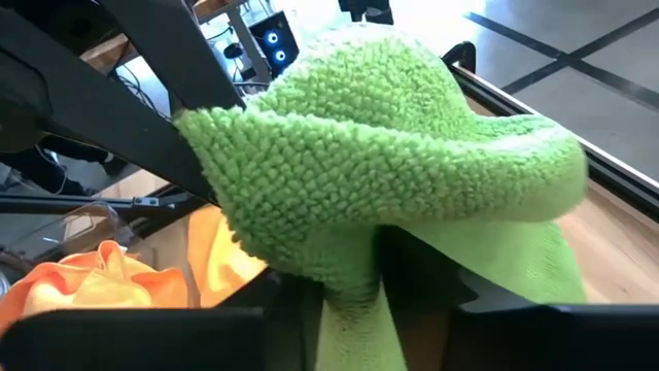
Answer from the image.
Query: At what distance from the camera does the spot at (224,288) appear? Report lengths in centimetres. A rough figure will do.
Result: The camera is 41 cm from the spot at (224,288).
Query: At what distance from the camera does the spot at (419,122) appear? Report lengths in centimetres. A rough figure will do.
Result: The camera is 8 cm from the spot at (419,122).
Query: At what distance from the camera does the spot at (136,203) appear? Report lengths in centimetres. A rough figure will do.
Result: The camera is 52 cm from the spot at (136,203).
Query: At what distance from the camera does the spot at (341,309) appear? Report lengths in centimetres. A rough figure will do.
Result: The camera is 8 cm from the spot at (341,309).
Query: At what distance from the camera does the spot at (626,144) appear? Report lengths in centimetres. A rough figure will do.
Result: The camera is 128 cm from the spot at (626,144).
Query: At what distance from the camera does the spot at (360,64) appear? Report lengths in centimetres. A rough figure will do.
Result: The camera is 7 cm from the spot at (360,64).
